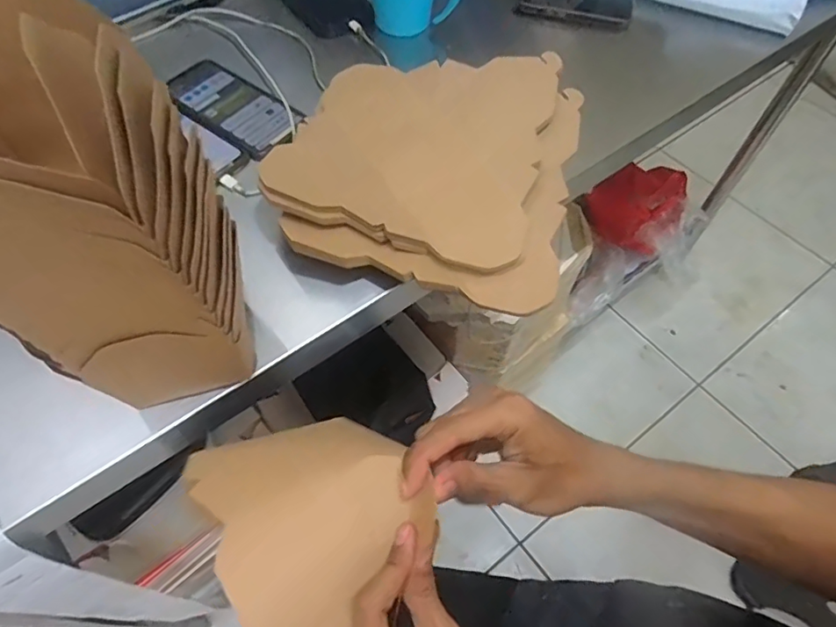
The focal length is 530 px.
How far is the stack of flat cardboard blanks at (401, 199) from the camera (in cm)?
50.5
